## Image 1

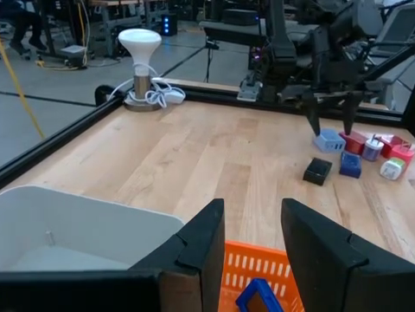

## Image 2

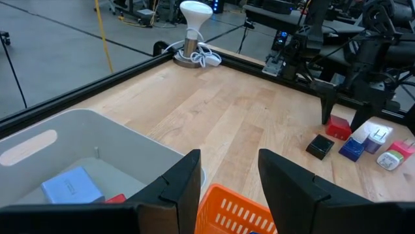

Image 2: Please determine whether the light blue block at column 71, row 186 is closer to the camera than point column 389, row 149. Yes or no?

yes

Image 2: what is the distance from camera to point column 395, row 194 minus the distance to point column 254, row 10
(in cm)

-72.2 centimeters

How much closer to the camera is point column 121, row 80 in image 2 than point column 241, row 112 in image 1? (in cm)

20.7 centimeters

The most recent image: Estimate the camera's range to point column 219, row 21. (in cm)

505.6 centimeters

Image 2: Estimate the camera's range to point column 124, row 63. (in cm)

256.6 centimeters

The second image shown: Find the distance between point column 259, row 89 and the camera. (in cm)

61.3 centimeters

